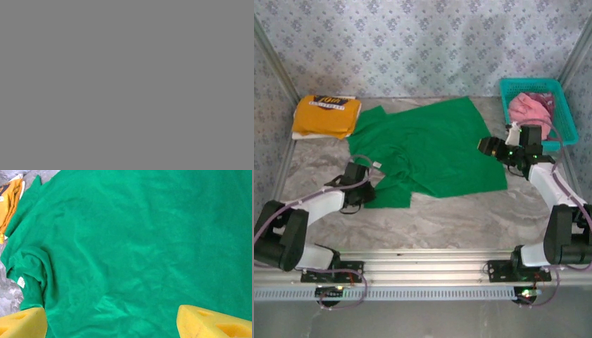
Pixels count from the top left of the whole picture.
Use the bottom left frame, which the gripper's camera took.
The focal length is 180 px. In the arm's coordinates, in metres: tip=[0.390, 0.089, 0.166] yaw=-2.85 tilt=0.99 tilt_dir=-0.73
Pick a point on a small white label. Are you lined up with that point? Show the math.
Small white label: pixel (20, 282)
Going straight down, the gripper lands at: (192, 312)
Offset right in the picture ~ -0.404 m
Offset up in the picture ~ 0.079 m
Picture right, in the arm's axes = (cos(yaw), sin(yaw)) = (cos(-2.85), sin(-2.85)) = (-0.958, -0.287)
Picture up, in the arm's axes = (-sin(yaw), cos(yaw)) = (0.287, -0.958)
Move = offset right * picture right + offset up * picture up = -0.404 * (-0.958, -0.287) + 0.079 * (0.287, -0.958) = (0.410, 0.040) m
Target = tip + move = (0.390, 0.089) + (0.410, 0.040) = (0.800, 0.129) m
Distance to move = sqrt(0.410**2 + 0.040**2) = 0.412 m
Lined up (within 0.02 m)? 0.412 >= 0.02, so no
